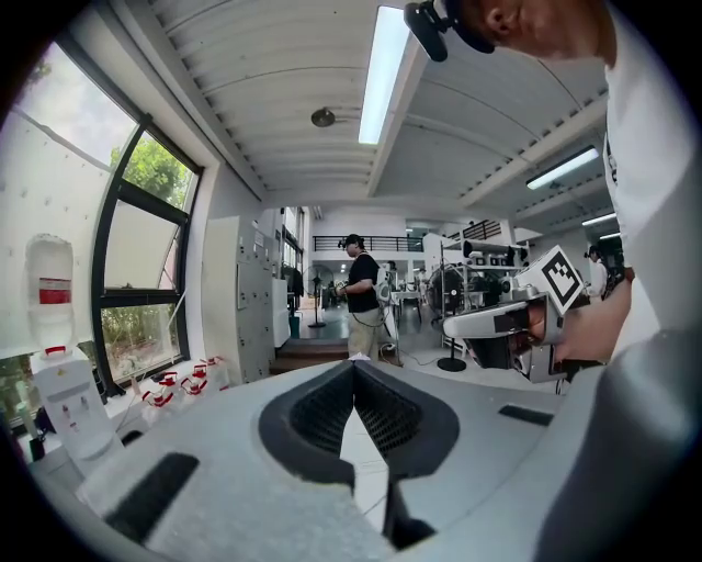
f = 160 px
Between pixel (407, 175) and pixel (222, 274), what's the distance? Report lengths in centimeters. Use a full sentence. -> The 3D distance between pixel (407, 175) and pixel (222, 274) comes to 288 cm.
Is pixel (298, 189) less than 190 cm away from where the picture was taken? Reply YES or NO. -> NO.
checking depth order, pixel (222, 274) or pixel (493, 243) nearer the camera? Use a full sentence. -> Pixel (222, 274) and pixel (493, 243) differ in depth, and the closer of them is pixel (222, 274).
Pixel (253, 148) or pixel (407, 175), farther from camera? Use a full sentence. -> Comparing how far pixel (253, 148) and pixel (407, 175) are from the camera, the farther is pixel (407, 175).
Which is the closer of the two, pixel (483, 380) or pixel (411, 158)? Use a full sentence. -> Of pixel (483, 380) and pixel (411, 158), the one in front from the camera's view is pixel (483, 380).
